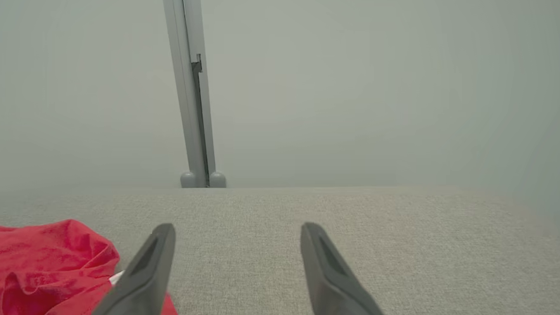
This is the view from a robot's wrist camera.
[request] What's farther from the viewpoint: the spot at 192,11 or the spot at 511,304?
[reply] The spot at 192,11.
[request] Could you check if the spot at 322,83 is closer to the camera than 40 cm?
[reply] No.
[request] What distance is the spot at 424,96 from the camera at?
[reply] 71.4 cm.
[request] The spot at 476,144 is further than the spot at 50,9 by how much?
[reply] 15.8 cm.
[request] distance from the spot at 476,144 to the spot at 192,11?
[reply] 66.4 cm.
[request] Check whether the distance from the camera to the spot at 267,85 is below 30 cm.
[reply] No.
